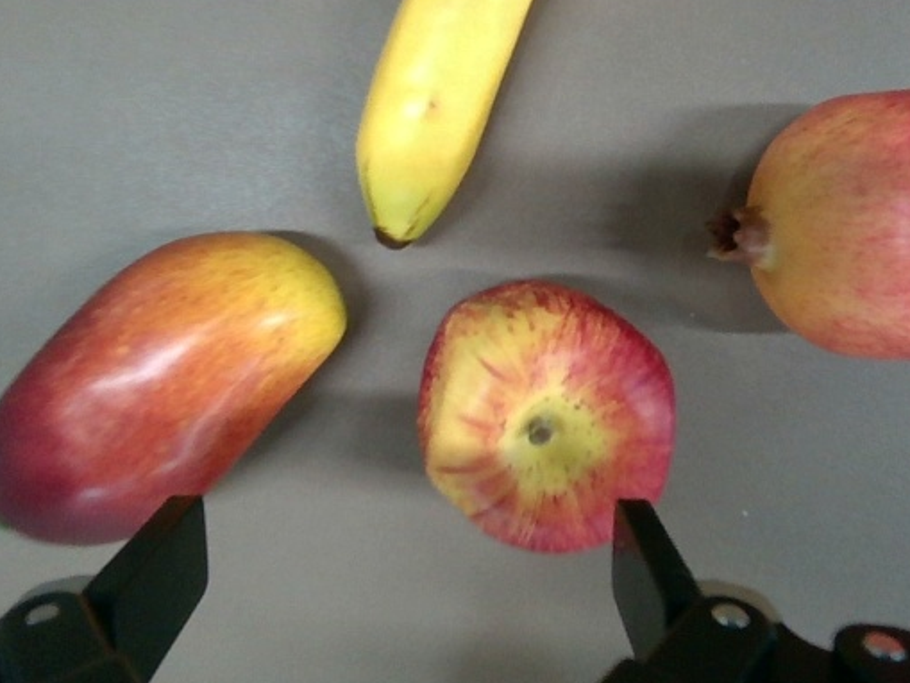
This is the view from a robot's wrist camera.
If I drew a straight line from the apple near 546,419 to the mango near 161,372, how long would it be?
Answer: approx. 0.102 meters
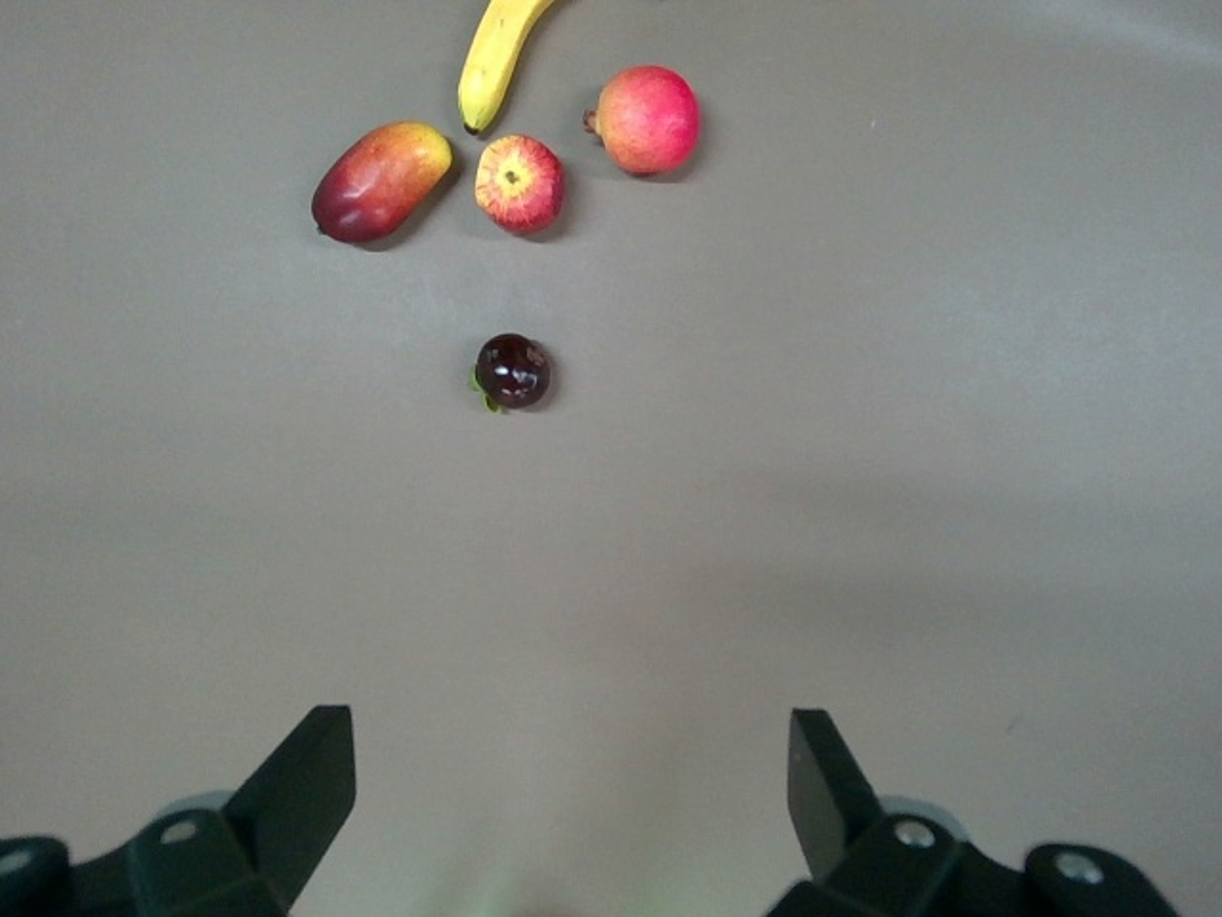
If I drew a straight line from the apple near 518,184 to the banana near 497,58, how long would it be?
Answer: approx. 0.109 meters
